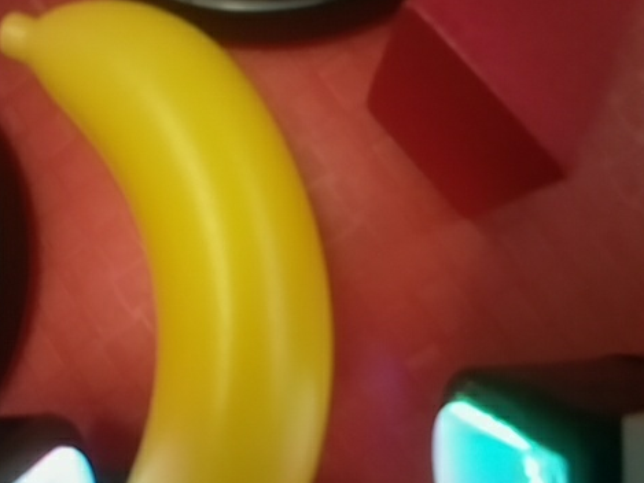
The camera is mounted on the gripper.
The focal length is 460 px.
Pick the nearer of the point at (155, 347) and the point at (570, 84). Use a full sentence.
Between the point at (155, 347) and the point at (570, 84), the lens is nearest to the point at (570, 84).
camera to the glossy yellow banana-like crescent at pixel (221, 288) distance pls
Use a full sentence.
Relative to the camera, the glossy yellow banana-like crescent at pixel (221, 288) sits at a depth of 0.054 meters.
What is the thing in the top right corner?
A red block
In terms of distance from the camera, does the point at (426, 397) exceed the point at (526, 26)?
yes
Give me the range from the camera to the red wedge block at pixel (474, 110). Use a full sentence.
The distance between the lens and the red wedge block at pixel (474, 110) is 0.057 meters.
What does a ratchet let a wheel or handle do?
Turn in only one direction
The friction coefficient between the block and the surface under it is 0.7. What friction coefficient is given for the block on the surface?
0.7
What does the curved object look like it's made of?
It seems to be made of smooth, shiny plastic.
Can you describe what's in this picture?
A shiny yellow banana-shaped object lies on a reddish surface near a red block, with dark gripper-like parts with bright, glowing patches at the bottom edge.
